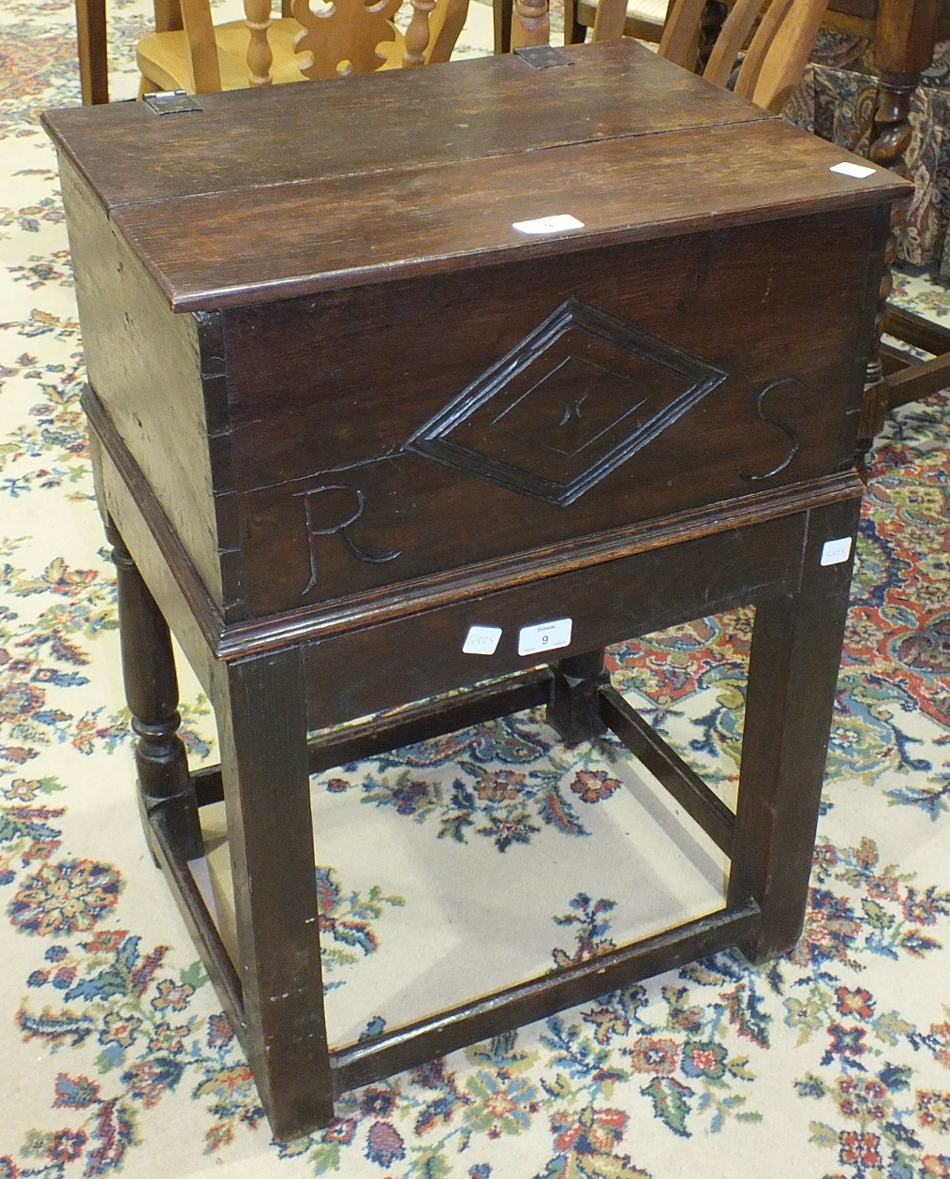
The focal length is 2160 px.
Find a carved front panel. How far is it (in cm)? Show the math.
Pixel: (537, 401)
Edge pixels: (220, 490), (867, 320)
Size in the image = sqrt((867 - 220)^2 + (490 - 320)^2) = 669 px
Real size: about 48.3 cm
Distance from the camera = focal length * real size / size in the image = 2160 * 48.3 / 669 = 155.9 cm
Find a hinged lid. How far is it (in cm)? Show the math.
Pixel: (438, 170)
Edge pixels: (96, 193), (904, 182)
Size in the image = sqrt((904 - 96)^2 + (193 - 182)^2) = 808 px
Real size: about 60.9 cm
Distance from the camera = focal length * real size / size in the image = 2160 * 60.9 / 808 = 162.8 cm
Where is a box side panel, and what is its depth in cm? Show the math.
Pixel: (145, 375)
Edge pixels: (60, 156), (219, 602)
Size in the image = sqrt((219 - 60)^2 + (602 - 156)^2) = 473 px
Real size: about 35.0 cm
Distance from the camera = focal length * real size / size in the image = 2160 * 35.0 / 473 = 159.8 cm
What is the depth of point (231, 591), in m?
1.529
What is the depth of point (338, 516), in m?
1.539
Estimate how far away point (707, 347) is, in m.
1.602
